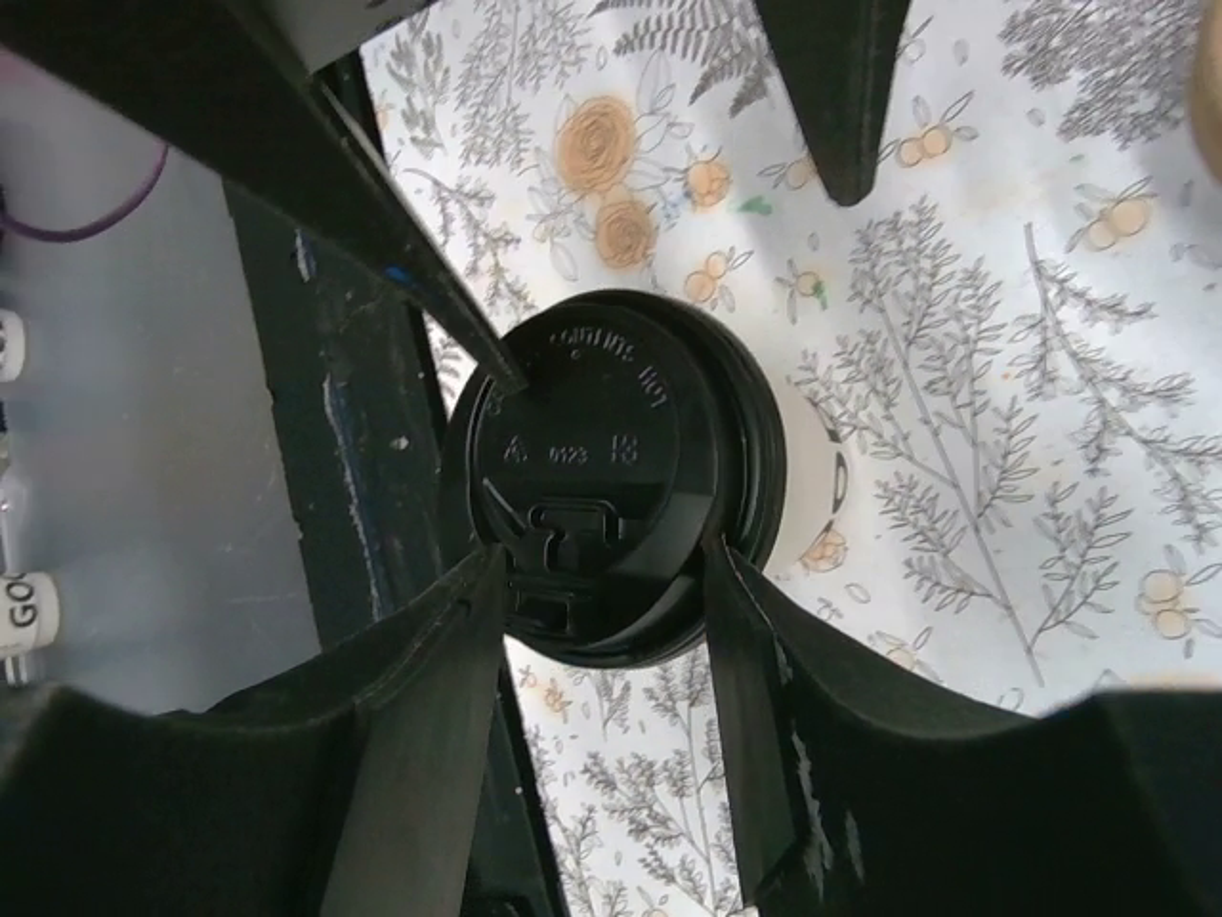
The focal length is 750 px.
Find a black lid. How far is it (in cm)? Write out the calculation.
Pixel: (638, 447)
Edges: (513, 599), (726, 331)
Apparent size = sqrt((726 - 513)**2 + (599 - 331)**2) = 342 px
True size ~ 7.7 cm
Depth = focal length * true size / apparent size = 750 * 7.7 / 342 = 16.9 cm
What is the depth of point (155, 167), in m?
0.502
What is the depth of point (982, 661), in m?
0.234
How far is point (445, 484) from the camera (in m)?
0.195
